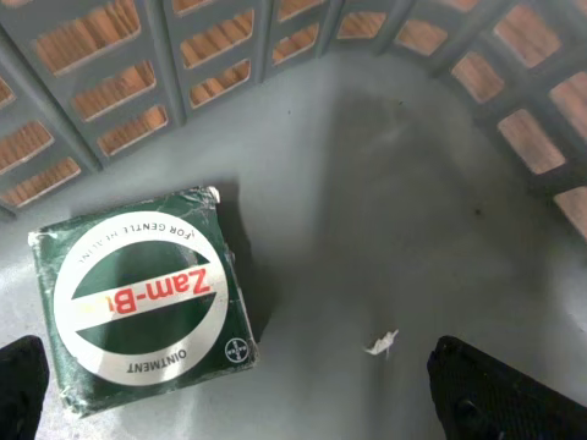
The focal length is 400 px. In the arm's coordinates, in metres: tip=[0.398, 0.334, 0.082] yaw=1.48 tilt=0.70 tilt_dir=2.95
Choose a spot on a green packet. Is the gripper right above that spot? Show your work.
Green packet: pixel (149, 330)
Spot straight below the gripper: (223, 349)
Offset right in the image ≈ -0.024 m
Offset up in the image ≈ 0.006 m
Image right, in the arm's axes = (cos(yaw), sin(yaw)) = (cos(1.48), sin(1.48)) = (0.091, 0.996)
Image up, in the arm's axes = (-sin(yaw), cos(yaw)) = (-0.996, 0.091)
Move = offset right * image right + offset up * image up = -0.024 * (0.091, 0.996) + 0.006 * (-0.996, 0.091) = (-0.008, -0.023) m
Goal = tip + move = (0.398, 0.334) + (-0.008, -0.023) = (0.390, 0.311) m
Distance to move = sqrt((-0.008)^2 + (-0.023)^2) = 0.024 m
Lined up (within 0.02 m)? 0.024 >= 0.02, so no
